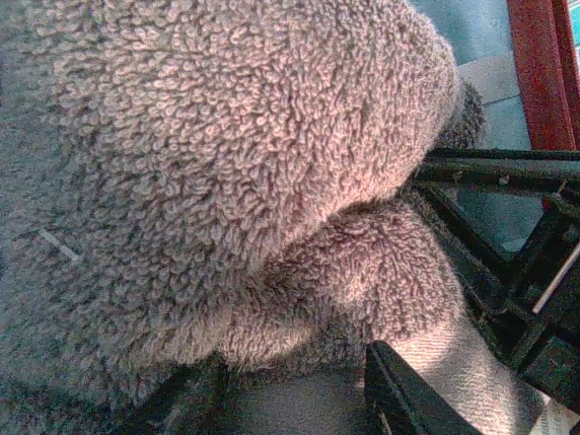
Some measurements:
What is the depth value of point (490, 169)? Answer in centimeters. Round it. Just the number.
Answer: 12
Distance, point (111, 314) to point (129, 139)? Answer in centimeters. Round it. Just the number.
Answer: 3
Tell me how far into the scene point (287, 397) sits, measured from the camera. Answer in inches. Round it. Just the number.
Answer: 4
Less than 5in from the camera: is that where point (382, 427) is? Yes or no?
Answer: yes
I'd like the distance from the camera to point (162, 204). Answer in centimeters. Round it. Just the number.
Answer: 8
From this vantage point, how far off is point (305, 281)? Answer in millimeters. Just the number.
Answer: 93
